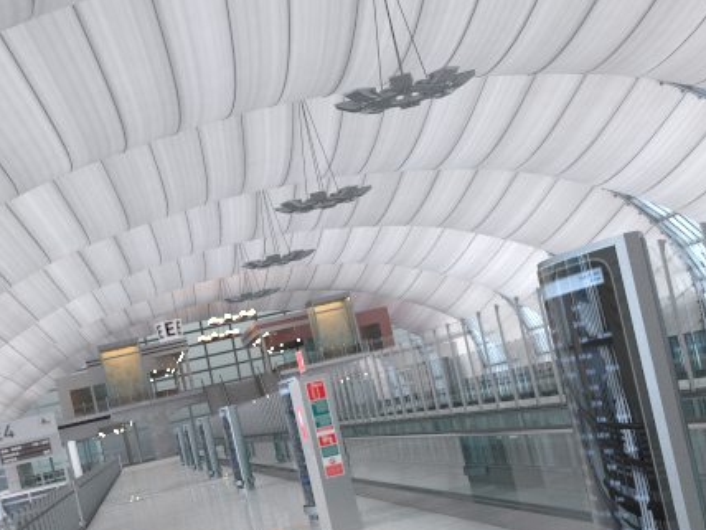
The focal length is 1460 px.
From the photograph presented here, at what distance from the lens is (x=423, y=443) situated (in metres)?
16.8

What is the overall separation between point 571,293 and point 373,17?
4034 cm

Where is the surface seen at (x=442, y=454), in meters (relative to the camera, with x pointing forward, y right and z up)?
(15.80, 0.98, -2.07)

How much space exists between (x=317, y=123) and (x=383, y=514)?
46.4 metres

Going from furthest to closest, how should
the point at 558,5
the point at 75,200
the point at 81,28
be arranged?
the point at 75,200 → the point at 558,5 → the point at 81,28

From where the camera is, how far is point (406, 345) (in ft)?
80.1

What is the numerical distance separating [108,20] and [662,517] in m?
37.8

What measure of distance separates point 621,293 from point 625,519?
0.98 m

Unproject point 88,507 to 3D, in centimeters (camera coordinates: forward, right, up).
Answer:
(3625, -662, -606)

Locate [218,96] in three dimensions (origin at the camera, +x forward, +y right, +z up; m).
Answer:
(47.85, -4.32, 5.37)

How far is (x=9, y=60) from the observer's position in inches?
1643

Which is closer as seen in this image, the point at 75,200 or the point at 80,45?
the point at 80,45

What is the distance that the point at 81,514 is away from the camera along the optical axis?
31500 mm

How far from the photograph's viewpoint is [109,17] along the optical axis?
138 feet

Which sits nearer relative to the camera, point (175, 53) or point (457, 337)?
point (457, 337)

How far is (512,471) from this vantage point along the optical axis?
42.6 ft

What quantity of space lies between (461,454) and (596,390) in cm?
884

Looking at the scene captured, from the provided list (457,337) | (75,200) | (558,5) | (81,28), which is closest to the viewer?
(457,337)

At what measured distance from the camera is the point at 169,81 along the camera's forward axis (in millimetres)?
45475

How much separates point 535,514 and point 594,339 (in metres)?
6.23

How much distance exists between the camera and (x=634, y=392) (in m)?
5.97

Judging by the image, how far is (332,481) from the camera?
1644cm
